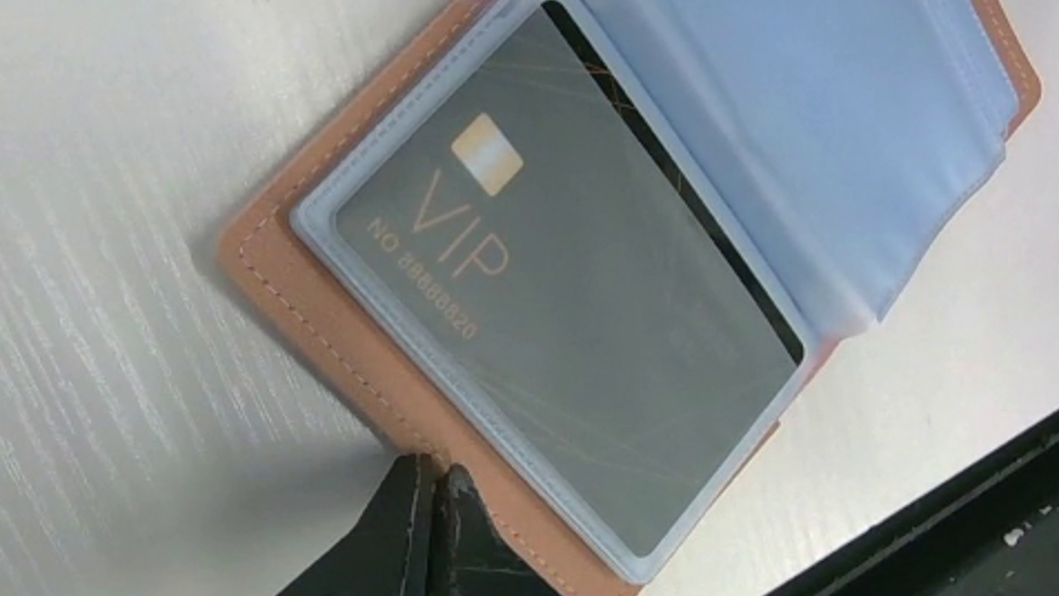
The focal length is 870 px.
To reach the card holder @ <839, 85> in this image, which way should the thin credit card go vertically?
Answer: up
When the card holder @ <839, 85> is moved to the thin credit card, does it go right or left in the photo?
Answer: left
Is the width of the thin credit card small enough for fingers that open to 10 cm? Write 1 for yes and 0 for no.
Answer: 1
